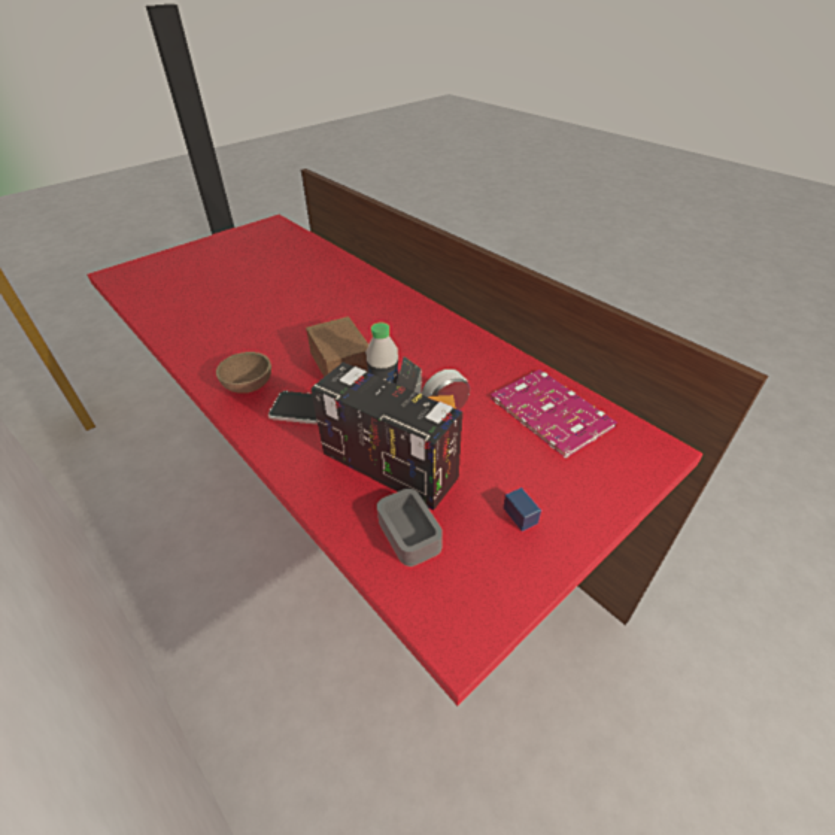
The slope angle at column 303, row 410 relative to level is 0 deg.
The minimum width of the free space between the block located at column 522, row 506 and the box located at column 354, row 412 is 9cm.
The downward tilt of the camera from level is 43 deg.
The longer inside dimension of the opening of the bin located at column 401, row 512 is 8cm.
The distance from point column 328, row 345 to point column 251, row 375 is 17cm.
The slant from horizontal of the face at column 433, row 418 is 0 deg.
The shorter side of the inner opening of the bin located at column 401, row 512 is 5cm.
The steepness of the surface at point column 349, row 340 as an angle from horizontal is 0 deg.
